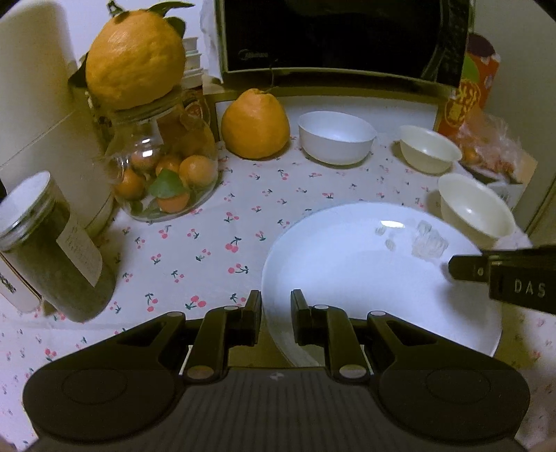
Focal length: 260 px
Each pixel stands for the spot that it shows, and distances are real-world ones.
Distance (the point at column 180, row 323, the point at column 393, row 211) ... 19.3 cm
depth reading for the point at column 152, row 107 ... 19.8 cm
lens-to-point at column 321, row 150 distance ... 31.6 cm
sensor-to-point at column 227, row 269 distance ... 22.2 cm
